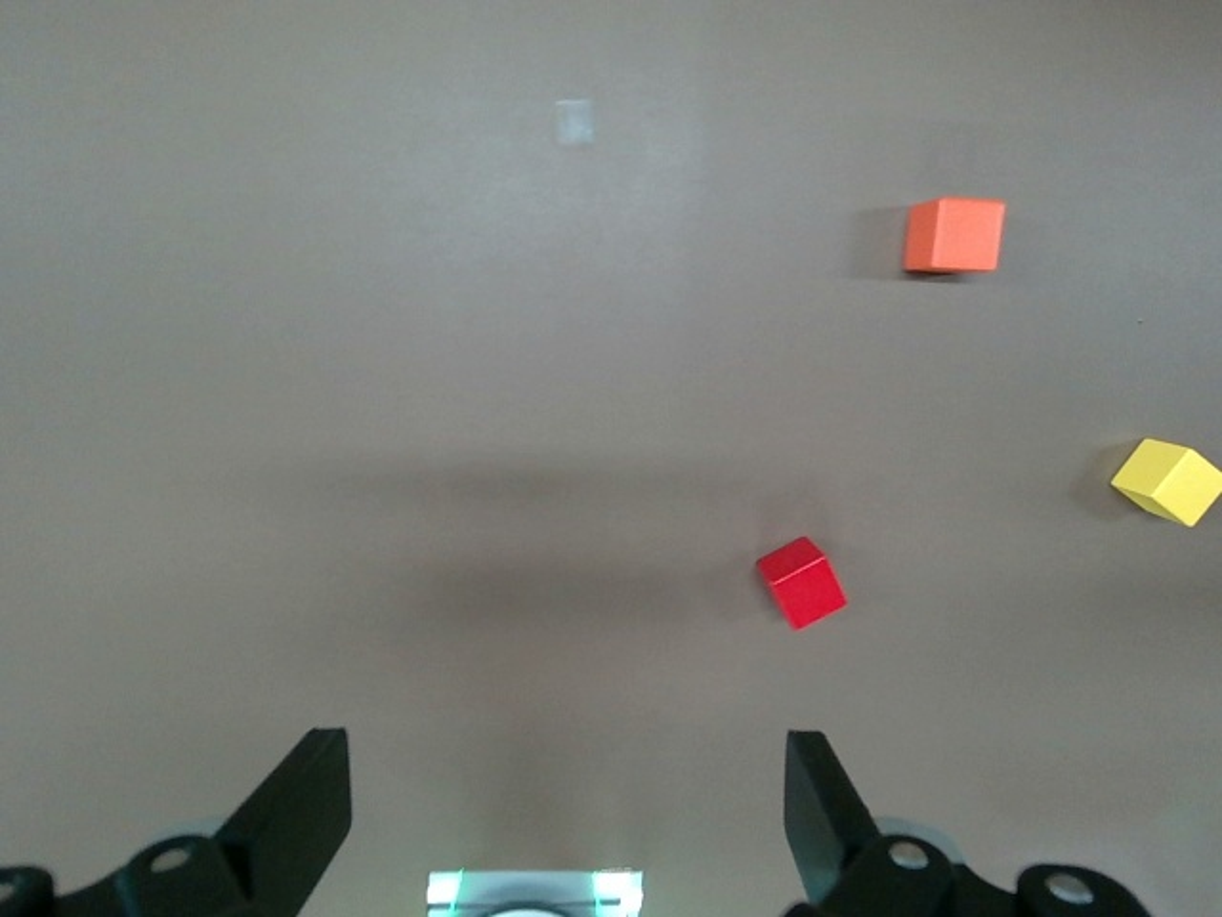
what depth is the red block at (x=799, y=574) at
Use inches. Leave out the unit.
=> 22.8
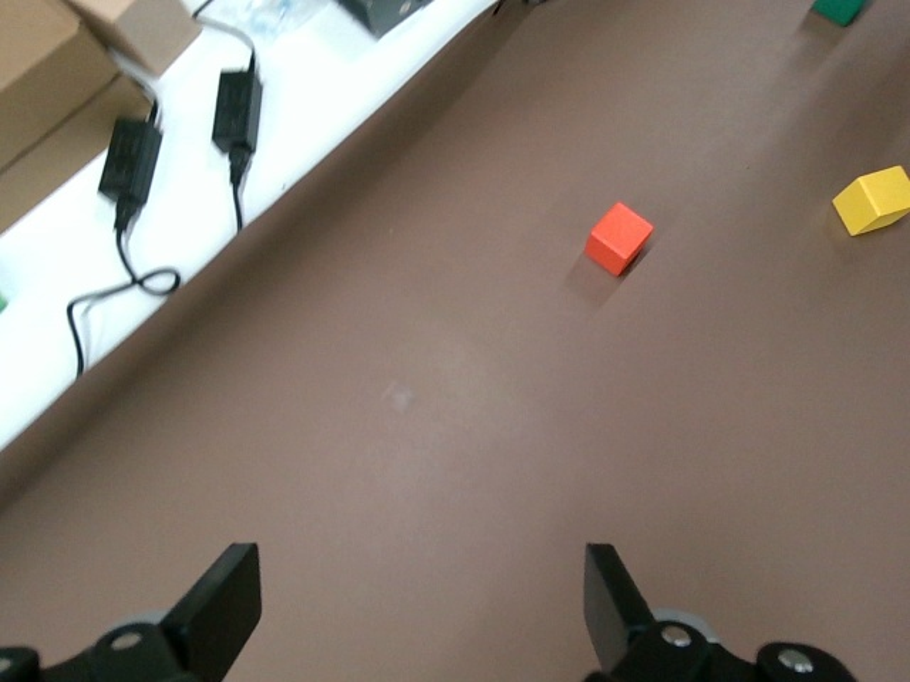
what depth is the red block at (x=617, y=237) at
Use inches. Leave out the unit.
=> 22.7
